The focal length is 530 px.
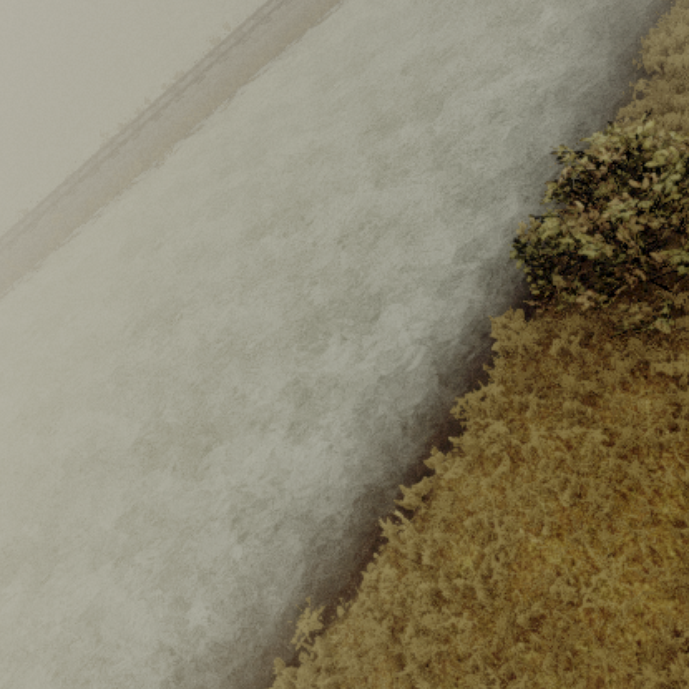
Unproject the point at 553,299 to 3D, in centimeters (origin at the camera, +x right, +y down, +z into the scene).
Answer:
(353, -80, 907)

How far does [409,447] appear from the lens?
391 inches

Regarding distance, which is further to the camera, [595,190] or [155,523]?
[155,523]

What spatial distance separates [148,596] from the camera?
11.7m

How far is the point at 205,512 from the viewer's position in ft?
39.4

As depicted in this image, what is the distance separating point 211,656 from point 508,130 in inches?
507

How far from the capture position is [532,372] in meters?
9.17

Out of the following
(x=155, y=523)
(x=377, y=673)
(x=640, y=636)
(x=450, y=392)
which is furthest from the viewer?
(x=155, y=523)

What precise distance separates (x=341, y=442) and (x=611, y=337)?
5.29 meters

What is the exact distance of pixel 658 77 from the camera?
432 inches

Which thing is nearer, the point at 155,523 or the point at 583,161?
the point at 583,161

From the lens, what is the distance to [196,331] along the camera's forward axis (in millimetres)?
15647

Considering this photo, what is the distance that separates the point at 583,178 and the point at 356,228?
7202mm

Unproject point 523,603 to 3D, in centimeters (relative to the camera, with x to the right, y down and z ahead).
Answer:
(243, 348, 780)

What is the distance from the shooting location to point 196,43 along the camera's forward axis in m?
31.6

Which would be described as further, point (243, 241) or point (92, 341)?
point (92, 341)

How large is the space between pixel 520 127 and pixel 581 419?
766cm

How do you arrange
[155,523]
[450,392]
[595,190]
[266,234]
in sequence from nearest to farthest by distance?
1. [595,190]
2. [450,392]
3. [155,523]
4. [266,234]

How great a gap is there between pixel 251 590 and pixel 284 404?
3.74 metres

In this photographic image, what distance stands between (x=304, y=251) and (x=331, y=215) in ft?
4.43

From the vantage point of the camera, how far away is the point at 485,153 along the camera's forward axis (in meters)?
12.8

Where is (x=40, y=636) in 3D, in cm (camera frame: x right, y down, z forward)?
(-699, 661, 1284)

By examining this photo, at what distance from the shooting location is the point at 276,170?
18110mm
